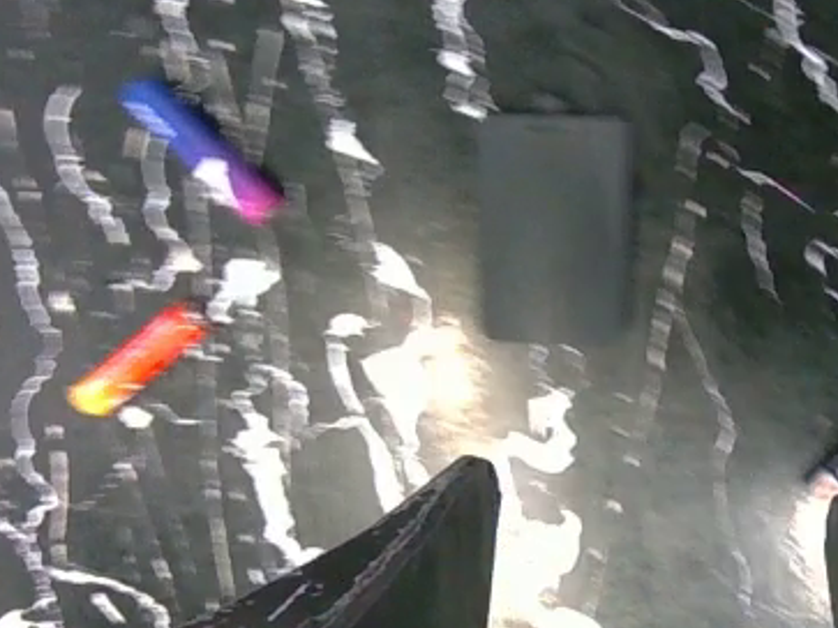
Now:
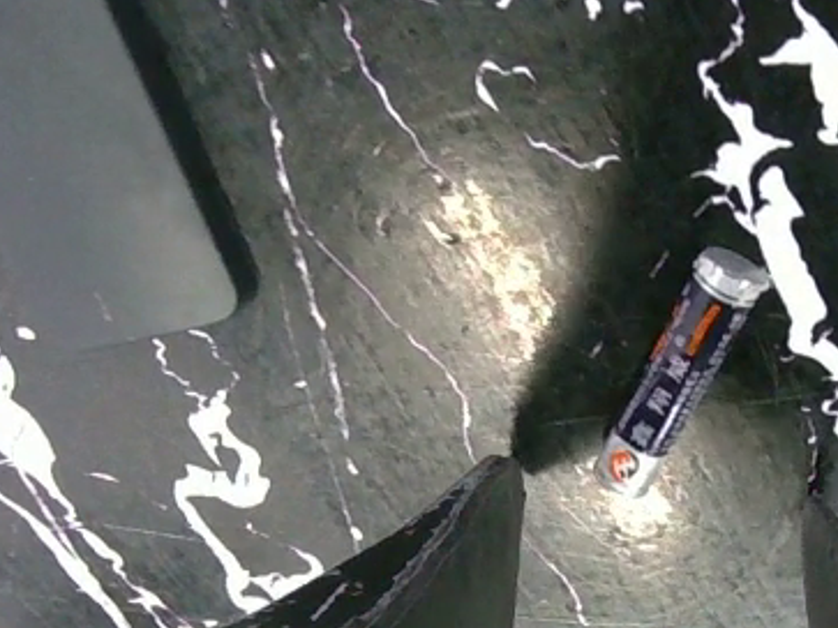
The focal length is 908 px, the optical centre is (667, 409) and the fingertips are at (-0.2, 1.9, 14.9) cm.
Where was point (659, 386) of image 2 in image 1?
out of view
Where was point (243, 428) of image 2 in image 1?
[573, 418]
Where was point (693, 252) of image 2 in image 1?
out of view
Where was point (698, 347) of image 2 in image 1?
out of view
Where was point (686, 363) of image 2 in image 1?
out of view
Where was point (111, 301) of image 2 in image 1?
[532, 317]
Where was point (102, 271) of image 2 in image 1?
[541, 297]
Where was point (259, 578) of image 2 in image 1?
[531, 522]
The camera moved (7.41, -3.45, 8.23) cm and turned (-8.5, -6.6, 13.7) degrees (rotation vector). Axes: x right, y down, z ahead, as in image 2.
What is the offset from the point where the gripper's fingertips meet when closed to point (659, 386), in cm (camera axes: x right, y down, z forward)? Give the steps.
Match in image 1: out of view, so can't triangulate
Estimated depth ≈ 13.6 cm
Right of the camera = (x - centre x) * depth / focal length = (659 - 667) * 13.6 / 908 = -0.1 cm
Down from the camera = (y - centre y) * depth / focal length = (386 - 409) * 13.6 / 908 = -0.3 cm
From the fingertips = (right, down, depth) - fingertips = (-0.1, -0.3, 13.6) - (-0.2, 1.9, 14.9) = (0.1, -2.2, -1.3) cm
Between the fingers? no
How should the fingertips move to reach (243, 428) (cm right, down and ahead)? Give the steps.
Match in image 1: (573, 418)
Lens distortion: small
With the camera's turn undone = (573, 418) rotated by (8.5, 6.6, -13.7) degrees = (665, 294)
Shift in x = 665 - 243 = 422 px
Pixels from centre = 665 - 667 = -2 px
Depth = (focal length * move right - pixels from centre * move ahead) / shift = (908 * 7.41 - (-2) * 8.23) / 422 = (6728.28 - (-16.46)) / 422 = 6744.74 / 422 = 16.0 cm
Right of the camera = (x - centre x) * depth / focal length = (243 - 667) * 16.0 / 908 = -7.5 cm
Down from the camera = (y - centre y) * depth / focal length = (428 - 409) * 16.0 / 908 = 0.3 cm
From the fingertips = (right, down, depth) - fingertips = (-7.5, 0.3, 16.0) - (-0.2, 1.9, 14.9) = (-7.3, -1.6, 1.1) cm
Between the fingers? no
